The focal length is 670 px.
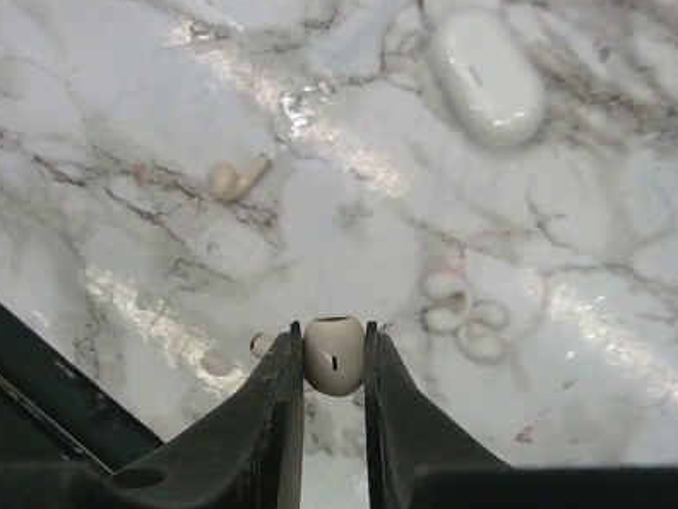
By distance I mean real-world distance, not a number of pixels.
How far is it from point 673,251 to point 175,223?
0.236m

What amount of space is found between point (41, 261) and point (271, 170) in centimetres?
12.2

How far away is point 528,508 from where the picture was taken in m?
0.032

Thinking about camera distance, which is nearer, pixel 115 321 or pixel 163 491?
pixel 163 491

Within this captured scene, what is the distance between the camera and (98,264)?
0.331 meters

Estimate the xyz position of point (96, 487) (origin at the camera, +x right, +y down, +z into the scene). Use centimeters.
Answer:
(-1.5, 1.4, 4.1)

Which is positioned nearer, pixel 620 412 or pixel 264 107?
pixel 620 412

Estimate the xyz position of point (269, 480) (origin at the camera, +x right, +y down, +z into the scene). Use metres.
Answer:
(-0.009, 0.028, 0.084)

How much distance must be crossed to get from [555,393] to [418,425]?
0.237m

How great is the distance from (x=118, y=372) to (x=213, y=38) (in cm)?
16.9

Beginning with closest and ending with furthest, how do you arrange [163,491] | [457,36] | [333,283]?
[163,491] → [457,36] → [333,283]

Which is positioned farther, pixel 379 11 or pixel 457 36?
pixel 379 11

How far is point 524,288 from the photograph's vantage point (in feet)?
1.020

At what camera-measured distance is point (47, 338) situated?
0.331 metres

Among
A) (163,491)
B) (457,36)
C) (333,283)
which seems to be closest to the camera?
(163,491)

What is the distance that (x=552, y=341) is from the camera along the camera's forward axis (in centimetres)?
30.8

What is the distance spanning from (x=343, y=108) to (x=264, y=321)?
10.8cm

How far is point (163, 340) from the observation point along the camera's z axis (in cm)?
32.6

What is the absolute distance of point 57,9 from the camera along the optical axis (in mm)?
342

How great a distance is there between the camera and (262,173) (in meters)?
0.326

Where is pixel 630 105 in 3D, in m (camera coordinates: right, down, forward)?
(0.138, -0.070, 0.312)

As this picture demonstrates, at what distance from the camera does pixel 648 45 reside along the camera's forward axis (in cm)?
31.3

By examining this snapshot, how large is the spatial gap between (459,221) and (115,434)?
194 mm
